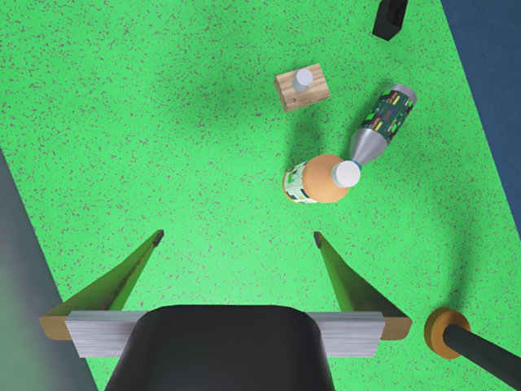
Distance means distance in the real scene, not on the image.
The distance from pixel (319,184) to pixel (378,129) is 183mm.
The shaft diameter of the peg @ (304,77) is 27mm.
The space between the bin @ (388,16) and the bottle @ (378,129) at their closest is 107mm.
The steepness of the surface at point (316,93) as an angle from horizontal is 0 deg.
